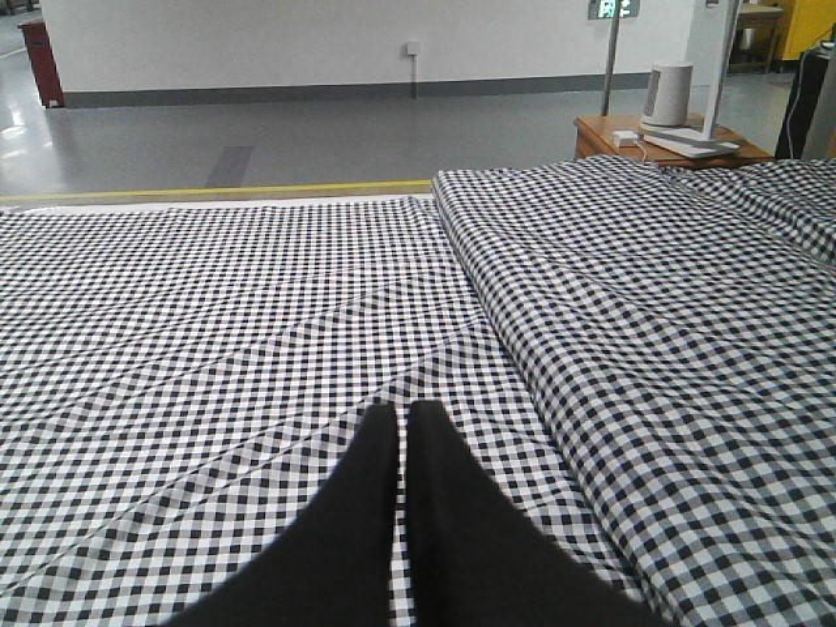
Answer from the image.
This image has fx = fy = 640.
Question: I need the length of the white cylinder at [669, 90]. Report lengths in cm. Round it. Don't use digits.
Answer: eighteen centimetres

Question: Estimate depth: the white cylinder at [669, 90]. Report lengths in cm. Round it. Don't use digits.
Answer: one hundred ninety centimetres

